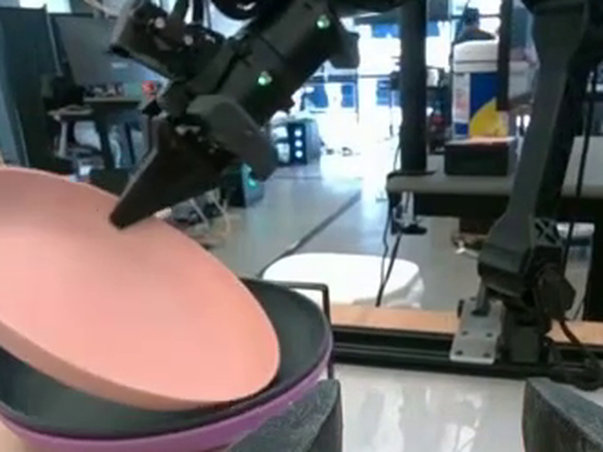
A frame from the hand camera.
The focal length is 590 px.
In the wrist camera image, does the salmon plate at <91, 290> need to be moved right or left to be at the dark grey plate at <285, 325>?
=> right
If we drive the gripper forward 0.18 metres, do the fingertips go past the point where they'd be even with the salmon plate at <91, 290>? Write 1 for yes and 0 for no.
=> 0
